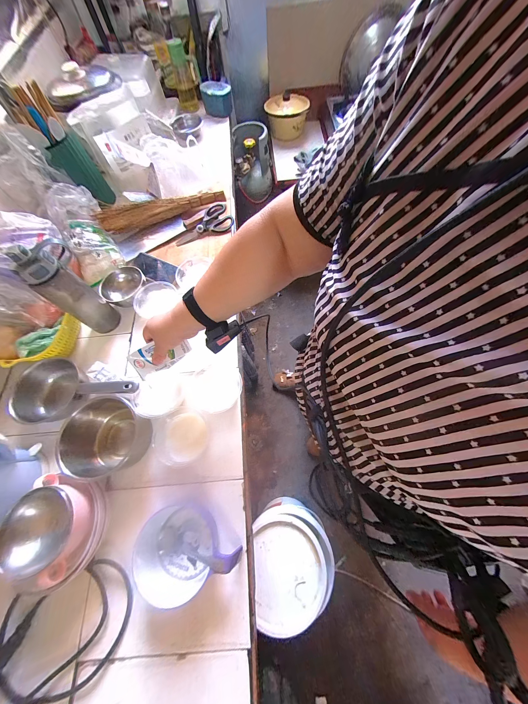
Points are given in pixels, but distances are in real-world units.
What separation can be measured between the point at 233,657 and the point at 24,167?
1190 millimetres

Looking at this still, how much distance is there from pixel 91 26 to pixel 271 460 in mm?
1929

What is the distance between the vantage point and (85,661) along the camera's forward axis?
1.262ft

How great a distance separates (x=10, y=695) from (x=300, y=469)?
102.5 cm

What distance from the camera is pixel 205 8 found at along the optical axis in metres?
1.269

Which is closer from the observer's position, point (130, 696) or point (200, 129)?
point (130, 696)

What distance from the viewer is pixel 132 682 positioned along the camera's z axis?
0.373m

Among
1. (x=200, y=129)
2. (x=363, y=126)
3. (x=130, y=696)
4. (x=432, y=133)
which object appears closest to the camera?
(x=432, y=133)

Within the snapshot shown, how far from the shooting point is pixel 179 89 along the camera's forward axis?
112.3cm

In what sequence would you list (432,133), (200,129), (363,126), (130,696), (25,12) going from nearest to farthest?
(432,133)
(363,126)
(130,696)
(25,12)
(200,129)

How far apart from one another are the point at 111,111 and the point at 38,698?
4.451 ft

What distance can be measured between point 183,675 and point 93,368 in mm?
589

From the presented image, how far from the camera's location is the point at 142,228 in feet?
2.538

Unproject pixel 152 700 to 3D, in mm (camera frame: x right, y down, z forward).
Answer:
(-180, 562, 365)

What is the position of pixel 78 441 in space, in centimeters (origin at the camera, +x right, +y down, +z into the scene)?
(-35.1, 16.9, 42.9)

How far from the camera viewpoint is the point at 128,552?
1.427 feet

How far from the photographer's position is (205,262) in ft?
2.173

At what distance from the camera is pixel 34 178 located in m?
0.629

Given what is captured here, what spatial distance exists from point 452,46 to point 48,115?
0.993 metres

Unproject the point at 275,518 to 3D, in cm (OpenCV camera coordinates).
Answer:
(4.2, 59.6, 81.0)

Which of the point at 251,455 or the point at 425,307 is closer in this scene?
the point at 425,307

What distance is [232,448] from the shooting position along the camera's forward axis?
50.2cm
